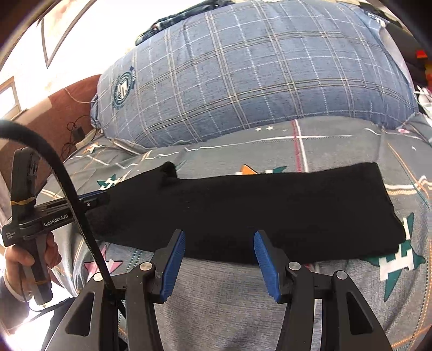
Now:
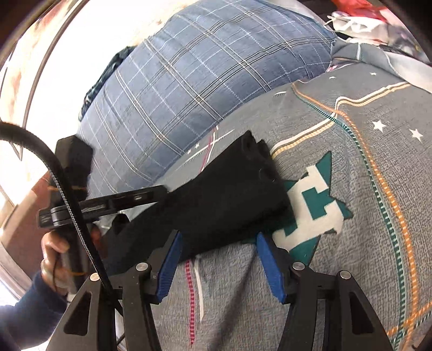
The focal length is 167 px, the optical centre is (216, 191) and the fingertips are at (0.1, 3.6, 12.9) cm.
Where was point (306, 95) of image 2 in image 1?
[396, 152]
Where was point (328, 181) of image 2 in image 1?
[410, 234]
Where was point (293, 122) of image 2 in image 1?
[391, 172]
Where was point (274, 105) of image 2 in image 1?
[368, 140]
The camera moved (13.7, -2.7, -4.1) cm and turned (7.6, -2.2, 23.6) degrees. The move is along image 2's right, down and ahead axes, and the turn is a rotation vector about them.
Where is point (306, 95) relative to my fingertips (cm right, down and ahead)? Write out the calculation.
Match in image 1: (396, 152)
Lens distortion: too large to triangulate
Depth by eye: about 20.2 cm
Right of the camera: about 14.0 cm
Down from the camera: about -15.0 cm
Offset = (right, down, depth) - fingertips = (14.0, -15.0, 20.2) - (0.1, 3.6, 12.9) = (13.9, -18.6, 7.3) cm
Between the fingers? no
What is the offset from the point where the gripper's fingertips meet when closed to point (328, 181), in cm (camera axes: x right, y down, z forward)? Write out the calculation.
Match in image 1: (410, 234)
Lens distortion: too large to triangulate
Depth by eye: about 11.0 cm
Right of the camera: about 8.8 cm
Down from the camera: about -0.8 cm
Offset = (right, down, depth) - fingertips = (8.8, -0.8, 11.0) - (0.1, 3.6, 12.9) = (8.7, -4.4, -1.9) cm
Between the fingers? no
